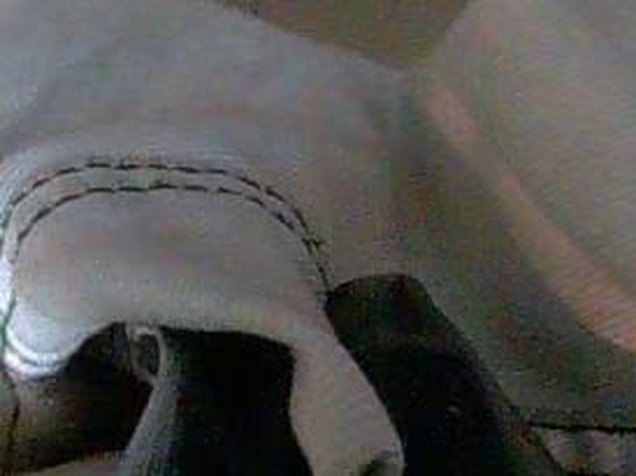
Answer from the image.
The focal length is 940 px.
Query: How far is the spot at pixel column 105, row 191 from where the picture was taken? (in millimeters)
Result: Roughly 91 mm.
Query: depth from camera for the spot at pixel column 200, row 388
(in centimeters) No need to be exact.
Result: Close to 7 cm.
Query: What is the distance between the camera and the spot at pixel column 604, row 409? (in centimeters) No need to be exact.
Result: It's 9 cm away.
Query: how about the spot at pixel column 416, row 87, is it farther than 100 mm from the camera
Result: yes
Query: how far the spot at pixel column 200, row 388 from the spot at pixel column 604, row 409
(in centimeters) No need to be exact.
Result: Approximately 4 cm.
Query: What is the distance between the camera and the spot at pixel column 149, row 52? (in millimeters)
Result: It's roughly 129 mm from the lens.
